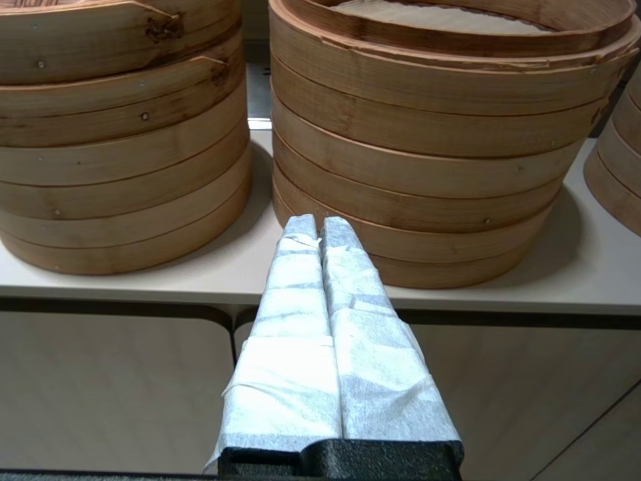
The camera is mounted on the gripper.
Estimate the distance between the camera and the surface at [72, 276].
0.354 meters.

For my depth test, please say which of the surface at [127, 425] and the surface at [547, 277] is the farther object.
The surface at [127, 425].

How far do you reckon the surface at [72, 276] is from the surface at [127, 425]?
0.250 meters.

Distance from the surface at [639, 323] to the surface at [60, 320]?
0.503 meters.

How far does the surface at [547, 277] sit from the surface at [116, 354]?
0.398 meters.

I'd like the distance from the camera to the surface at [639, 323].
0.389 meters.

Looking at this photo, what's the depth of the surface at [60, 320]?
0.371 meters.

